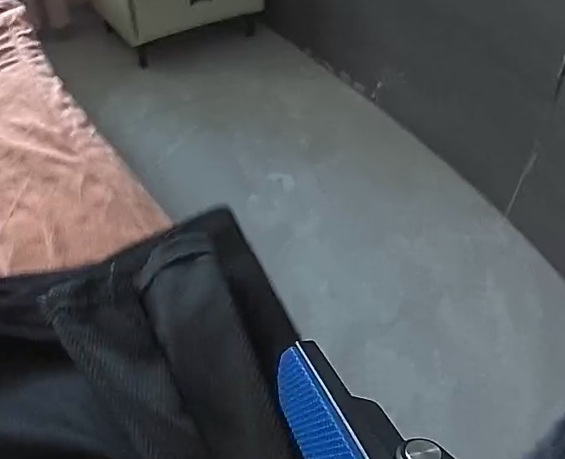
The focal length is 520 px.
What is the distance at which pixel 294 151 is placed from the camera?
4.258 ft

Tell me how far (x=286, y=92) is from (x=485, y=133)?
57.2 centimetres

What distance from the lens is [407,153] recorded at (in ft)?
4.441

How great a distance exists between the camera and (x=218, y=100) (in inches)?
55.75

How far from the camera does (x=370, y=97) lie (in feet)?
5.090

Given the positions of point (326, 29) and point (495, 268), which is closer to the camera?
point (495, 268)

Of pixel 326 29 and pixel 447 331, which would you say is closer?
pixel 447 331

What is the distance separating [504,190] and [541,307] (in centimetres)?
32.6

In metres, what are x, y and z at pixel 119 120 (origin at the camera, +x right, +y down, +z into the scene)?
(-0.416, -0.285, 1.316)

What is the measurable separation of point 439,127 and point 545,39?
1.358 feet

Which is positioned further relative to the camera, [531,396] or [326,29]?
[326,29]

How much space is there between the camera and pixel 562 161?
1.099 m

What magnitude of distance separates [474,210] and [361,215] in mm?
305

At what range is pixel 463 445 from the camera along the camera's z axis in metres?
0.824

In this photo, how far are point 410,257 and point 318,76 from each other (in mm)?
717

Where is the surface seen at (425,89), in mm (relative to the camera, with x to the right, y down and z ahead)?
(402, -364, 1380)

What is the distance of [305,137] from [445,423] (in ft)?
2.553

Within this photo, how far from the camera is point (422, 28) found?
1.301 meters

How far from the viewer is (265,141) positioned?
1.311 m

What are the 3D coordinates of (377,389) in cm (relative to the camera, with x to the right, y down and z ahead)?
(17.3, 26.7, 87.7)

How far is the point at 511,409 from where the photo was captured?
2.890ft
